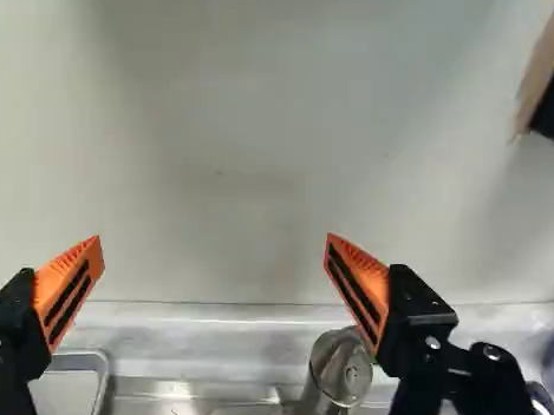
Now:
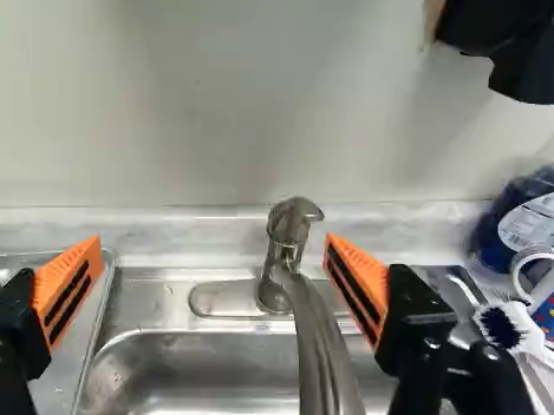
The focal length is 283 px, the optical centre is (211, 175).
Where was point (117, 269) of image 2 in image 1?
[110, 379]
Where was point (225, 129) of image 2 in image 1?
[249, 223]
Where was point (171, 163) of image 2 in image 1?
[181, 258]
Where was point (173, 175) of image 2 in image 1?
[182, 270]
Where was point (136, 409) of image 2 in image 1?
out of view
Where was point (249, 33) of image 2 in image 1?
[287, 118]
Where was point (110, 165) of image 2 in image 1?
[106, 258]
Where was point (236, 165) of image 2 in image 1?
[262, 262]
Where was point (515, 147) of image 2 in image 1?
out of view
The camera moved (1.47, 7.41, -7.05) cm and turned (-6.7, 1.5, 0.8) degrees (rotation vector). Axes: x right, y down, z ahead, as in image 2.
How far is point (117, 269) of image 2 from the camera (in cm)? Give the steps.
Match in image 1: (110, 379)
Lens distortion: small
Corrected for the turn = (110, 379) rotated by (6.7, -1.5, -0.8) degrees = (112, 335)
Disparity in y = 335 - 269 = 66 px
Pixels from centre = 335 - 175 = 160 px
Depth = (focal length · move down - pixels from centre · move ahead) / disparity = (283 · 7.41 - 160 · (-7.05)) / 66 = (2097.03 - (-1128)) / 66 = 3225.03 / 66 = 48.9 cm
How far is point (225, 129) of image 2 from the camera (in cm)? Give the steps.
Match in image 1: (249, 223)
Lens distortion: small
Corrected for the turn = (249, 223) rotated by (6.7, -1.5, -0.8) degrees = (241, 189)
Disparity in y = 189 - 129 = 60 px
Pixels from centre = 189 - 175 = 14 px
Depth = (focal length · move down - pixels from centre · move ahead) / disparity = (283 · 7.41 - 14 · (-7.05)) / 60 = (2097.03 - (-98.7)) / 60 = 2195.73 / 60 = 36.6 cm
